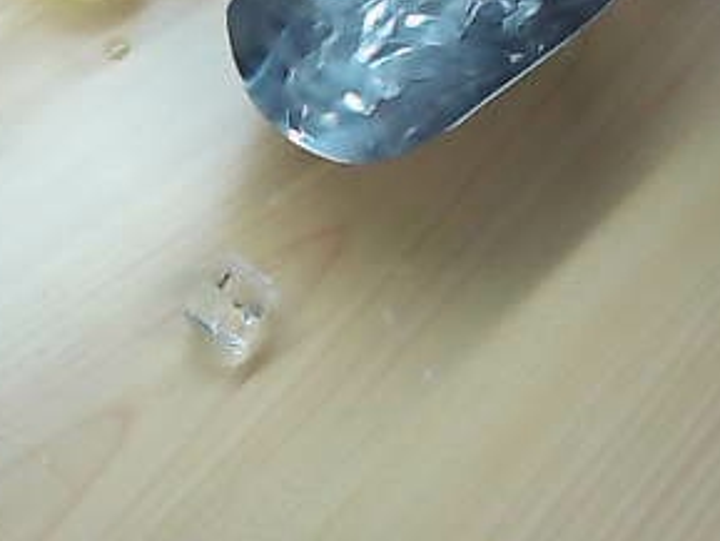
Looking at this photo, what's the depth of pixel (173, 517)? 347 millimetres
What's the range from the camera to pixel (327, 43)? 373 millimetres
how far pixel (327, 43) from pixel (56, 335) 132 millimetres
